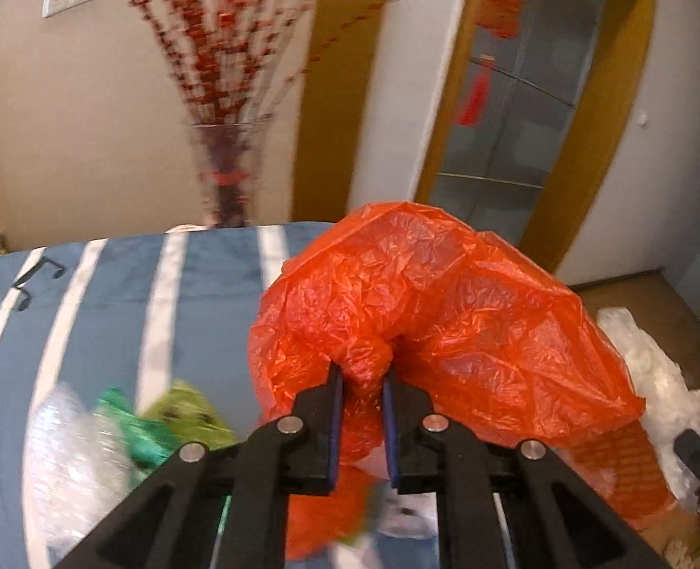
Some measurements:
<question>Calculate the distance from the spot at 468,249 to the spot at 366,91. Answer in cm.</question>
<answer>Best guess: 70.5 cm.</answer>
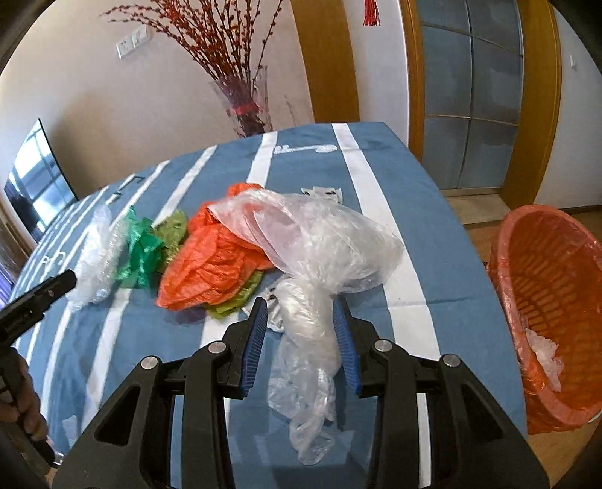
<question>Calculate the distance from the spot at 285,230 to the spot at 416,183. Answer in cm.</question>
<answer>Best guess: 17.3 cm.</answer>
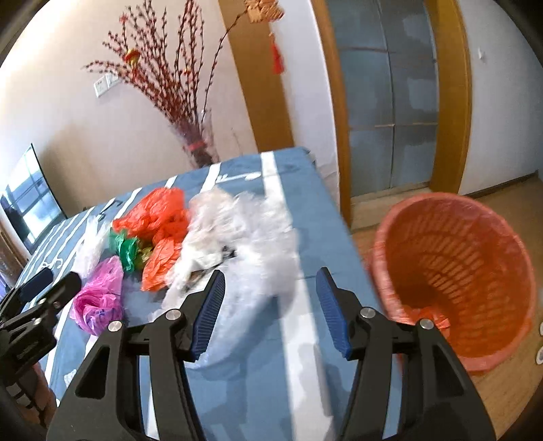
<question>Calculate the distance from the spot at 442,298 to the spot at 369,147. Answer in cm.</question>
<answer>Best guess: 113.8 cm.</answer>
